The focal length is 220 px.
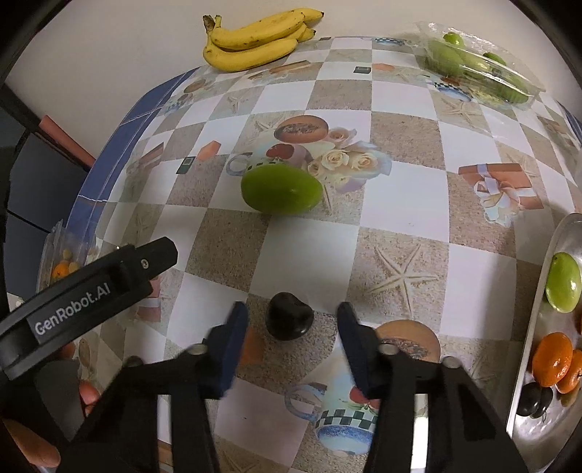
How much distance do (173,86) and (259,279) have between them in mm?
513

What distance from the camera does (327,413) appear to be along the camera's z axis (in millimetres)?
114

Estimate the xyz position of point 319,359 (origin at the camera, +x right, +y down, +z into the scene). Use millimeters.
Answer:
(19, 69, 129)

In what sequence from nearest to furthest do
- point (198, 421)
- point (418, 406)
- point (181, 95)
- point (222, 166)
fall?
point (198, 421) < point (418, 406) < point (222, 166) < point (181, 95)

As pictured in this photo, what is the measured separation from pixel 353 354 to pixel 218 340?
56 mm

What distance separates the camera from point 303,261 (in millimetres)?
153

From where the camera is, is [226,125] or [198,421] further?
[226,125]

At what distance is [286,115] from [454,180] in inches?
6.77

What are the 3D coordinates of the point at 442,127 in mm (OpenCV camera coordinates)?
(142, -115, 149)

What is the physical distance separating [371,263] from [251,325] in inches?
3.61

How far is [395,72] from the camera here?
0.19 metres

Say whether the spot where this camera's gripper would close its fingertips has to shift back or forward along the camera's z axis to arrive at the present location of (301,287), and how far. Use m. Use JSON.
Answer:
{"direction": "forward", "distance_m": 0.018}

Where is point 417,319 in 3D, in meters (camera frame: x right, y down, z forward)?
(0.080, 0.043, 0.119)

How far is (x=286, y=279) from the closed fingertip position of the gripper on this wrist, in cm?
2.8

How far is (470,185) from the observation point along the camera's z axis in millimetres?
129

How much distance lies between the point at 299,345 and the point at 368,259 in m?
0.07

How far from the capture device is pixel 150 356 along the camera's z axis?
0.537 ft

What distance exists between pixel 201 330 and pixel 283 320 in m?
0.08

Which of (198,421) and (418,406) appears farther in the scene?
(418,406)

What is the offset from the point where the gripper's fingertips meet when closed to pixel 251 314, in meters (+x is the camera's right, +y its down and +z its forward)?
(-0.028, 0.009, 0.022)

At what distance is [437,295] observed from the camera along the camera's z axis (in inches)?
4.69

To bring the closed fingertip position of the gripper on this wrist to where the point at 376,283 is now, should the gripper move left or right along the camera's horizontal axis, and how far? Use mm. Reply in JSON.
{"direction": "right", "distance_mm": 54}

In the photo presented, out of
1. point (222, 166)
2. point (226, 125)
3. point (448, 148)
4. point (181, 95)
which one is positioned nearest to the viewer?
point (448, 148)

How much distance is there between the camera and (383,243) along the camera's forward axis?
14.0cm

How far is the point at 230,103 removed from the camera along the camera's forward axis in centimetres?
24.2

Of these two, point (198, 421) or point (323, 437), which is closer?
point (198, 421)

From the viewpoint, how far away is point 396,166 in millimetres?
152
